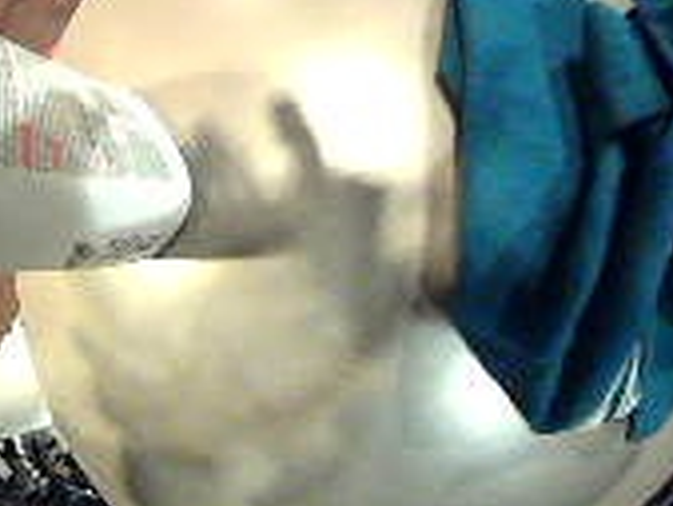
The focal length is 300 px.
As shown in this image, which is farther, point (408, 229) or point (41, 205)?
point (408, 229)

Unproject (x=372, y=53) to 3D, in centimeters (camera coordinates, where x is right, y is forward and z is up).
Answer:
(2.1, 12.6, 9.4)

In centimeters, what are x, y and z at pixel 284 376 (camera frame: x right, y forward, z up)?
(-2.2, 14.5, -5.9)

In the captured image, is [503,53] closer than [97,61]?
Yes

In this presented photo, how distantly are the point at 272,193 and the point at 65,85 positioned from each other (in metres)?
0.101

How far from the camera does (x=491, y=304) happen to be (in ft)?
0.359

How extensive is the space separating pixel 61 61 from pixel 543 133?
0.325 meters

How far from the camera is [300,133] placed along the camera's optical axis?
133mm

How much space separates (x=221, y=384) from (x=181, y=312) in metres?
0.041

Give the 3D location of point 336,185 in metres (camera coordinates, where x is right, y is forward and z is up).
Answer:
(0.000, 0.134, 0.030)

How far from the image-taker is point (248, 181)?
139mm

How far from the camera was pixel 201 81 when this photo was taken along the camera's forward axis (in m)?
0.136

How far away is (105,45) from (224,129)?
13.8 centimetres

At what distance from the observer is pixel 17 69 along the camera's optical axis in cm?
4.9

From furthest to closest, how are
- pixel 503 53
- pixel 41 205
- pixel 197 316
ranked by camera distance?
pixel 197 316 → pixel 503 53 → pixel 41 205

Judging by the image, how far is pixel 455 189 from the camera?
0.129 metres

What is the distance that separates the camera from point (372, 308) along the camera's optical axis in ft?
0.452

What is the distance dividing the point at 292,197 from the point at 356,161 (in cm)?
3.3

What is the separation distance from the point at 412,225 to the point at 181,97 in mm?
141

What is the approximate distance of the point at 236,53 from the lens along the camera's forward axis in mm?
133

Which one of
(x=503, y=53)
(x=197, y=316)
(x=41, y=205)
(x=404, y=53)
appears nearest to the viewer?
(x=41, y=205)

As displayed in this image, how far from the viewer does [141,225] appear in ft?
0.336
